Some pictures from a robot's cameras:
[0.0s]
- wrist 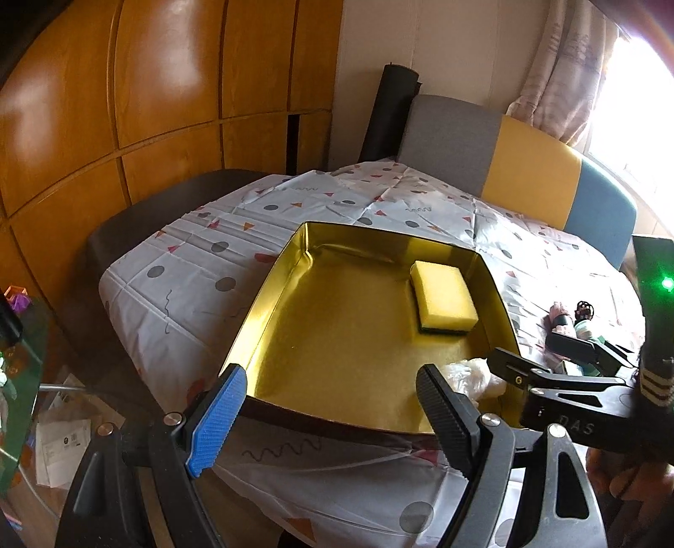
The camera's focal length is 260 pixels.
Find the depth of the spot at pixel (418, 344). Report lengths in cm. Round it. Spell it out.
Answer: twenty-eight centimetres
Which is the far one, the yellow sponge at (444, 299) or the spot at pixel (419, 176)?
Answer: the spot at pixel (419, 176)
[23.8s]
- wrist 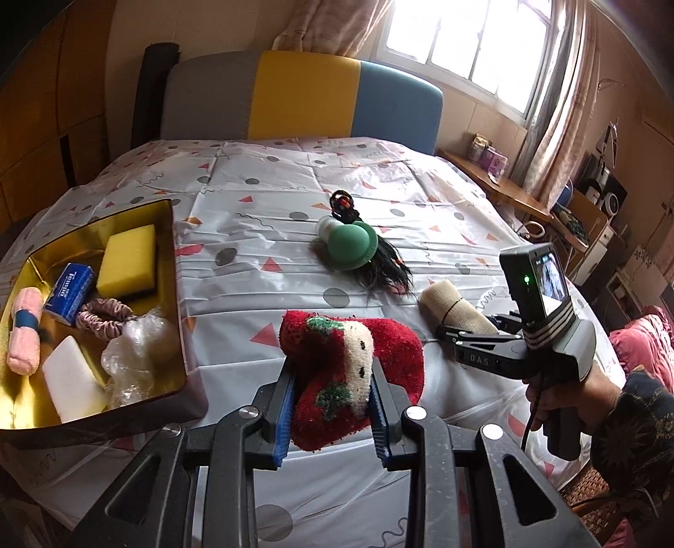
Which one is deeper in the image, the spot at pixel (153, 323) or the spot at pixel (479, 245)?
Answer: the spot at pixel (479, 245)
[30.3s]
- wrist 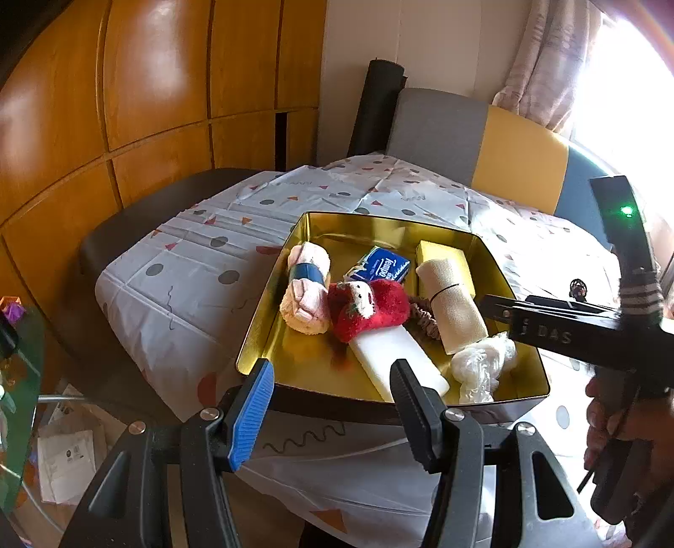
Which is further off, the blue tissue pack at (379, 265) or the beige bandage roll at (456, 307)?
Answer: the blue tissue pack
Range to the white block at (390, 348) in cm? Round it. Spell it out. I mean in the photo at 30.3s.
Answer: twenty-three centimetres
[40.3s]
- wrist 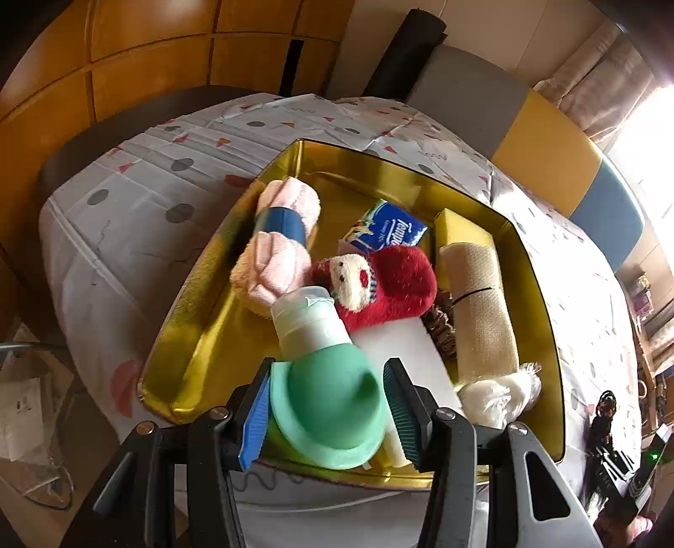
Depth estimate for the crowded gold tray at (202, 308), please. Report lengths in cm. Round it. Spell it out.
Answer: fifteen centimetres
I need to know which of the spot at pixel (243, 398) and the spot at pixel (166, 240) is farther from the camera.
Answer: the spot at pixel (166, 240)
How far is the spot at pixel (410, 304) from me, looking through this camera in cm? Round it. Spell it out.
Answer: sixteen centimetres
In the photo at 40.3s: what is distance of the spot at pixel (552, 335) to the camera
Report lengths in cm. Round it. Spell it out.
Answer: sixteen centimetres
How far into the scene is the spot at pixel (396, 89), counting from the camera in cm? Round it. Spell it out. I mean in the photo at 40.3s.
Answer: seventy-six centimetres
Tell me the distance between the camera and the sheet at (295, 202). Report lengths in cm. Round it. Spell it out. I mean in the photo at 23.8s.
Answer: forty-two centimetres
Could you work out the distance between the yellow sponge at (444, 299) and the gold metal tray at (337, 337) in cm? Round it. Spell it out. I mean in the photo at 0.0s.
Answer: thirteen centimetres
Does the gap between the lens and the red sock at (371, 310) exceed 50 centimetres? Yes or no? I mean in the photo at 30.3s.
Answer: no
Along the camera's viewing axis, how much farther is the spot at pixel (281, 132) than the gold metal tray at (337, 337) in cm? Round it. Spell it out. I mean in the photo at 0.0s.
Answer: seventy-one centimetres
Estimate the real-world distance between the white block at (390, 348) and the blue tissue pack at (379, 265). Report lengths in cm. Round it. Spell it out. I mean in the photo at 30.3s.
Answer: eleven centimetres
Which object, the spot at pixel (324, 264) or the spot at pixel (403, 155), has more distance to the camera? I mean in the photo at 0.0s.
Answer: the spot at pixel (403, 155)
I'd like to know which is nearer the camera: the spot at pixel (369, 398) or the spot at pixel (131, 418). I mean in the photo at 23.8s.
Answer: the spot at pixel (369, 398)
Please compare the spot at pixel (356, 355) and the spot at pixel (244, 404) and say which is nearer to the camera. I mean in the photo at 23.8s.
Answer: the spot at pixel (356, 355)
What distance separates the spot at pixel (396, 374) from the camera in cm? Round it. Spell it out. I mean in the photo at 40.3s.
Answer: ten centimetres
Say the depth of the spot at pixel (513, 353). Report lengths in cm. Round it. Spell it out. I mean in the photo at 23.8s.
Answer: seventeen centimetres
